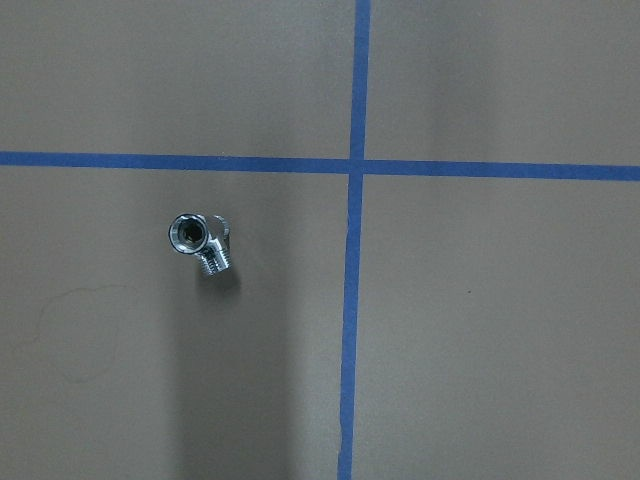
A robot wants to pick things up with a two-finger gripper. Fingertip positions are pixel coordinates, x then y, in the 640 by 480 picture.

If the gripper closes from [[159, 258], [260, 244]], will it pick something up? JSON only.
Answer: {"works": true}

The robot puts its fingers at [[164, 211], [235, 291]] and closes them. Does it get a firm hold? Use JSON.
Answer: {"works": true}

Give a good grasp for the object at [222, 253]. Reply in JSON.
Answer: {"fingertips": [[176, 255], [240, 229]]}

